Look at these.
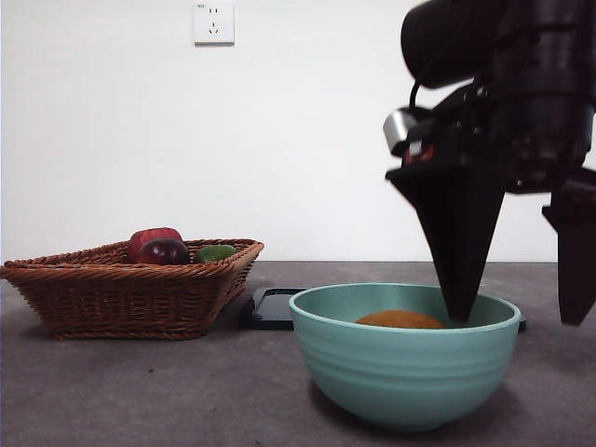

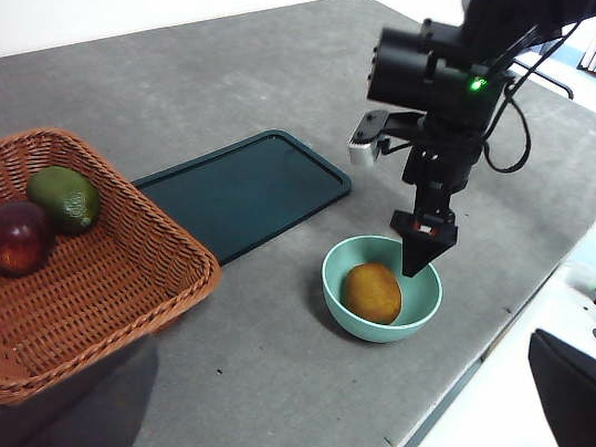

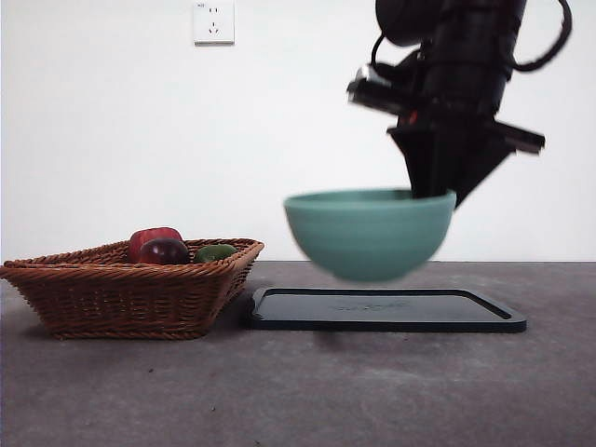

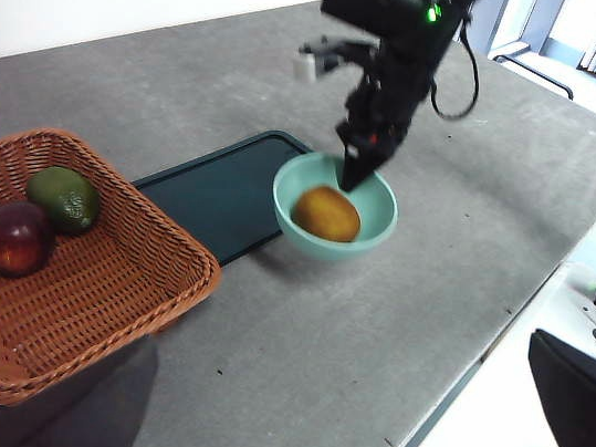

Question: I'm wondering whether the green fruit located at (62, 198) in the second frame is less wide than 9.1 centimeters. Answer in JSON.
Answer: {"estimate": true}

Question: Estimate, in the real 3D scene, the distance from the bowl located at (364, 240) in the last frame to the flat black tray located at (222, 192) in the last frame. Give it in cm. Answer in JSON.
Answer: {"estimate_cm": 20.5}

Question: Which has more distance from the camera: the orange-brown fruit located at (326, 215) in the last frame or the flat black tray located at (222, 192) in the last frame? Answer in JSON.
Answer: {"estimate": "flat black tray"}

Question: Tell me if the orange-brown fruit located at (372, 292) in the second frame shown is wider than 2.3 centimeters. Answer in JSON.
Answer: {"estimate": true}

